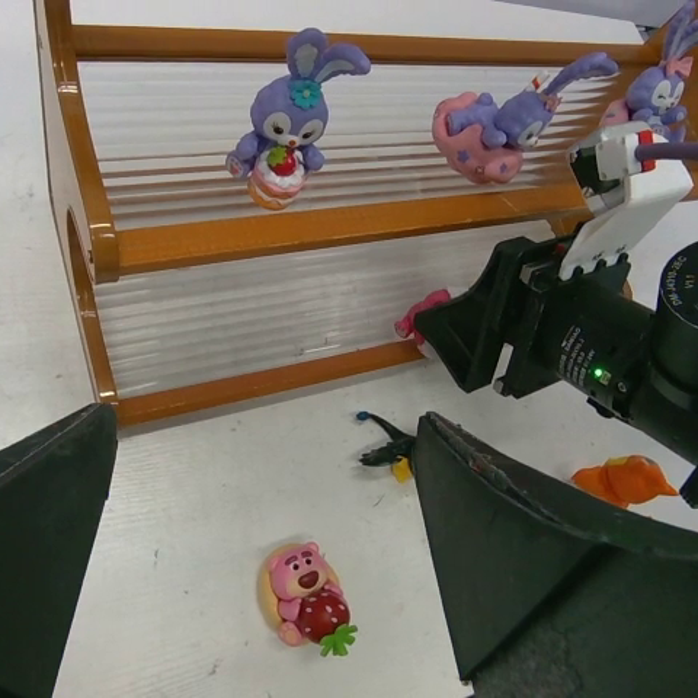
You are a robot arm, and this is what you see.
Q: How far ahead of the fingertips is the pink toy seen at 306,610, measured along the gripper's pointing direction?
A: The pink toy seen at 306,610 is 0.016 meters ahead.
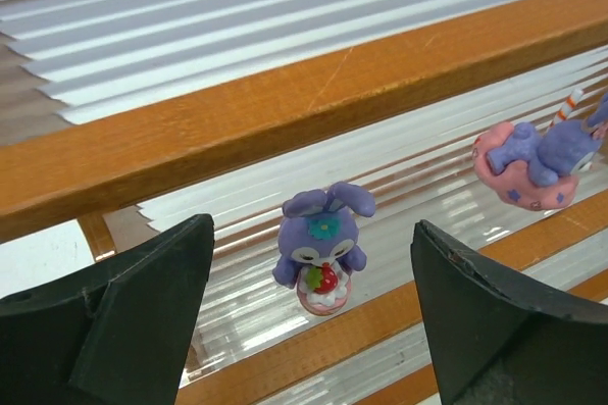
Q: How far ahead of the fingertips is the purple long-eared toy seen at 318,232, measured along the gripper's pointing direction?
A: The purple long-eared toy seen at 318,232 is 0.007 meters ahead.
